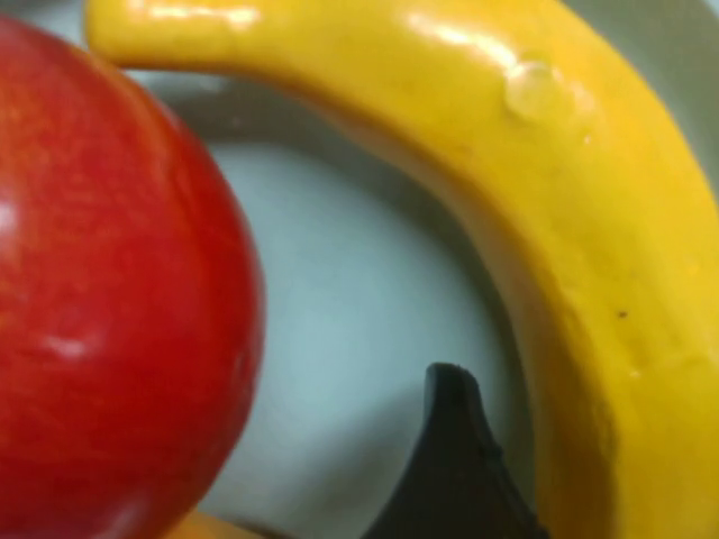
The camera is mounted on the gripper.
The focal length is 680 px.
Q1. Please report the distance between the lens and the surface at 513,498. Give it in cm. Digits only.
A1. 7

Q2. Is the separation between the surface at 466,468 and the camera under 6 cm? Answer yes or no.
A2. no

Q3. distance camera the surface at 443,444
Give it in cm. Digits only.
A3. 8

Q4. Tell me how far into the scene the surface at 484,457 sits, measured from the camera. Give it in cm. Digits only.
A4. 8

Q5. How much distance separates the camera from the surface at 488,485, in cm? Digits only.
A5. 7

